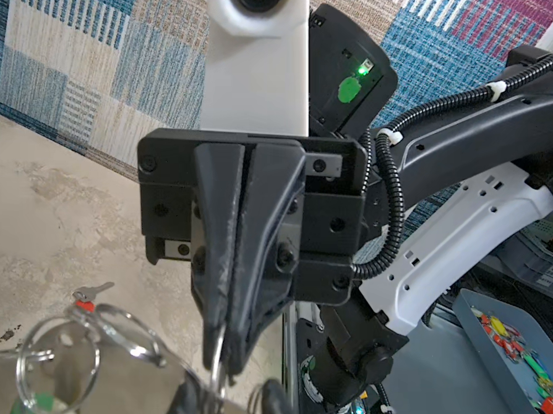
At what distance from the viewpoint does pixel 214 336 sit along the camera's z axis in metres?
0.092

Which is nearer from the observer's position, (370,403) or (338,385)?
(338,385)

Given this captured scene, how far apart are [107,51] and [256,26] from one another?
1.984ft

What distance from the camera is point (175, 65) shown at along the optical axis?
63.7 centimetres

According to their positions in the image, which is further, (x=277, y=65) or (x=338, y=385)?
(x=338, y=385)

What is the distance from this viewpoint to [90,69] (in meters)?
0.641

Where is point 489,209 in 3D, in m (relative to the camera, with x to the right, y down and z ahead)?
(0.205, 0.000, 0.397)

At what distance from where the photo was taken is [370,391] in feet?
1.801

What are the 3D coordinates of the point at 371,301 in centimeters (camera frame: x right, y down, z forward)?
(10.0, 9.6, 43.5)

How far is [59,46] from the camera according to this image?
0.622 metres

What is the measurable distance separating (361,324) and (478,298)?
1.918 feet

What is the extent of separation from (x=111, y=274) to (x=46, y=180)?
0.201 meters

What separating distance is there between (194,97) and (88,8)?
0.231 meters

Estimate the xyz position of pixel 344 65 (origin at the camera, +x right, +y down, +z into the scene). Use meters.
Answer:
(0.038, -0.077, 0.219)

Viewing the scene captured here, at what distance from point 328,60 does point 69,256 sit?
0.414 m

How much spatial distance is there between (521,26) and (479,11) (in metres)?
0.069

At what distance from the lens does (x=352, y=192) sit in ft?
0.574

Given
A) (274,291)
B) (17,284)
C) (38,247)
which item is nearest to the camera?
(274,291)

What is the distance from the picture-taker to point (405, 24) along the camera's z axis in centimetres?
60.8

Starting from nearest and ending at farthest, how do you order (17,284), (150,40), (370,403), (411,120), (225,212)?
(225,212), (411,120), (17,284), (370,403), (150,40)

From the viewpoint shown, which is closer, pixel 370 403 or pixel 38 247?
pixel 38 247

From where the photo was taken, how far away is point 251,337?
10.8cm

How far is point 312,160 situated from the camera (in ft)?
0.550
